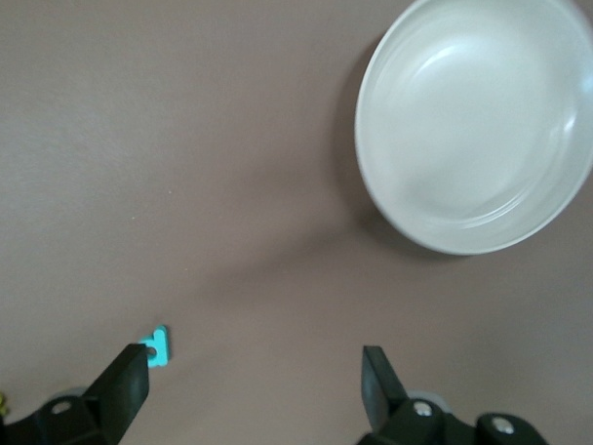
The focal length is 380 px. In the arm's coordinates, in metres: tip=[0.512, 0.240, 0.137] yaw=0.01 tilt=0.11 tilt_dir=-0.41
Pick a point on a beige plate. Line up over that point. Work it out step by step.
Beige plate: pixel (475, 113)
Where the gripper would land: (250, 266)
Gap right in the picture ≈ 0.176 m
Gap up in the picture ≈ 0.117 m
Picture right, in the arm's axes = (cos(yaw), sin(yaw)) = (cos(0.01), sin(0.01)) = (1.000, 0.010)
Picture up, in the arm's axes = (-sin(yaw), cos(yaw)) = (-0.010, 1.000)
Move = gap right × picture right + gap up × picture up = 0.176 × (1.000, 0.010) + 0.117 × (-0.010, 1.000) = (0.175, 0.119) m
Target = tip + move = (0.512, 0.240) + (0.175, 0.119) = (0.687, 0.359) m
Length of the move = √(0.175² + 0.119²) = 0.212 m
Lined up before moving (within 0.02 m)? 0.212 ≥ 0.02, so no
